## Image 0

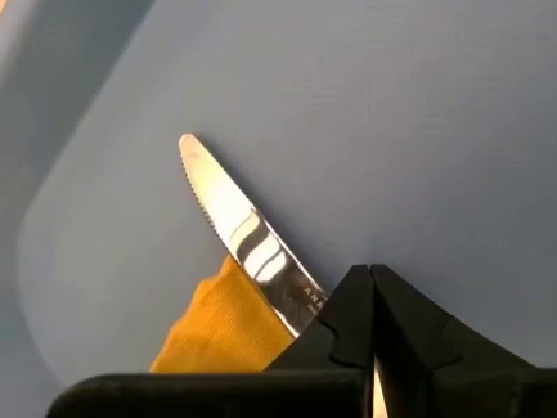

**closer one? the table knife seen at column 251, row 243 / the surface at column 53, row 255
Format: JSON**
{"answer": "table knife seen at column 251, row 243"}

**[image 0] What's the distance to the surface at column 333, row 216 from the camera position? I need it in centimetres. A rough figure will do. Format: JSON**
{"answer_cm": 12}

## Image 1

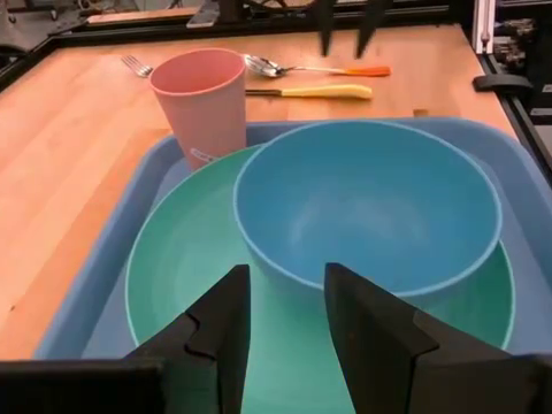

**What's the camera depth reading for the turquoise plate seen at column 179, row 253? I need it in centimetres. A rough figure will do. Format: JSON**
{"answer_cm": 28}

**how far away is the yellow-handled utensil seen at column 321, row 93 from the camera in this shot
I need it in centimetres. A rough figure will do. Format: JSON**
{"answer_cm": 46}

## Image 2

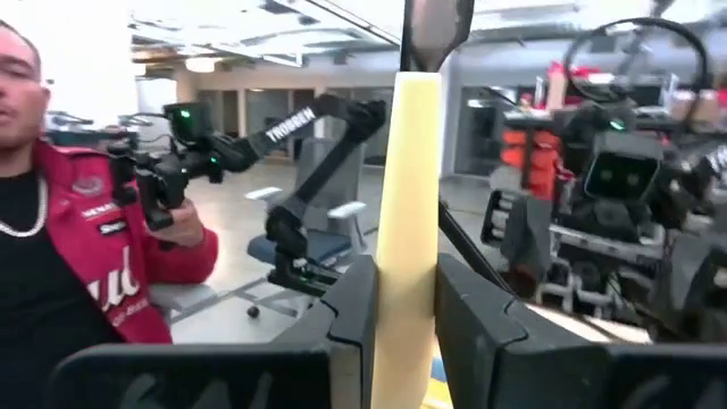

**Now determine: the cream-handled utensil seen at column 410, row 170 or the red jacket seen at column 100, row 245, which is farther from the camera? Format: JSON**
{"answer": "red jacket"}

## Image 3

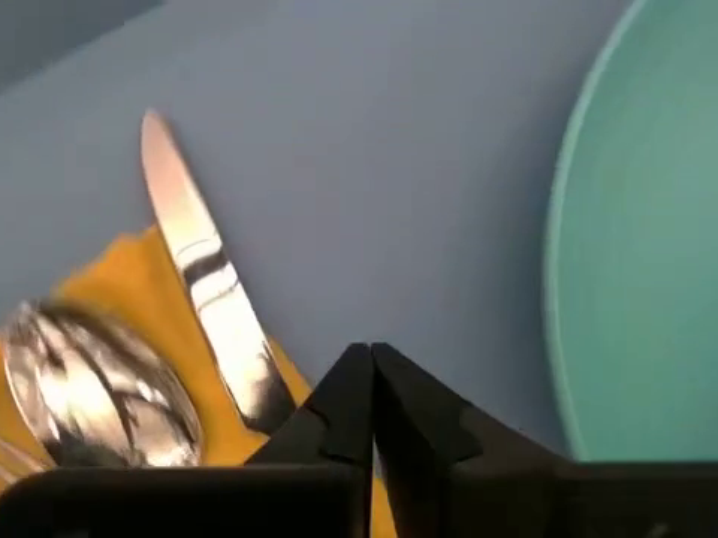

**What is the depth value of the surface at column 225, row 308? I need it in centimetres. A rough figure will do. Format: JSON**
{"answer_cm": 14}

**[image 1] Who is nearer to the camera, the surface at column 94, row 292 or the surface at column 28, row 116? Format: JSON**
{"answer": "surface at column 94, row 292"}

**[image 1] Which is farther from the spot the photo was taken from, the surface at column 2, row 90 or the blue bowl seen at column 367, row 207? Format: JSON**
{"answer": "surface at column 2, row 90"}

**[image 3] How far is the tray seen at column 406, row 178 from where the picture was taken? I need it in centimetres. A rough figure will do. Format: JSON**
{"answer_cm": 14}

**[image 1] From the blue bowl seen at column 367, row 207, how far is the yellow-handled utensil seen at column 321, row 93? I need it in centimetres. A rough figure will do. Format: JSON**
{"answer_cm": 23}

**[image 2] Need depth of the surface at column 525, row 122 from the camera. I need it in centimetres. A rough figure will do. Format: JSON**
{"answer_cm": 232}

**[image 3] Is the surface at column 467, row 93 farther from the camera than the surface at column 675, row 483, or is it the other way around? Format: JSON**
{"answer": "surface at column 467, row 93"}

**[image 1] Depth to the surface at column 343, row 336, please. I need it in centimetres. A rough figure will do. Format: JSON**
{"answer_cm": 9}

